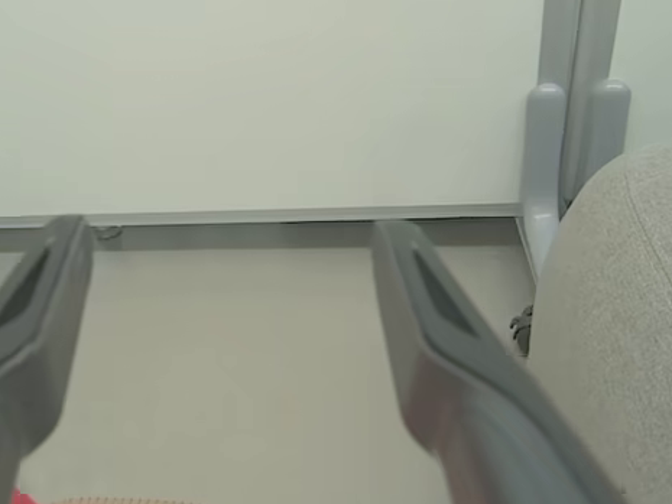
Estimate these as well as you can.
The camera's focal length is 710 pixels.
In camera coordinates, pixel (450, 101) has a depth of 855 mm.
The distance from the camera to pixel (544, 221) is 889 mm.
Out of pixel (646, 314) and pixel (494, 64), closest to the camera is pixel (646, 314).
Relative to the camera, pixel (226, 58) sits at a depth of 835 mm.
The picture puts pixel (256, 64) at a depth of 835 mm.
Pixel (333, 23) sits 805 mm from the camera.
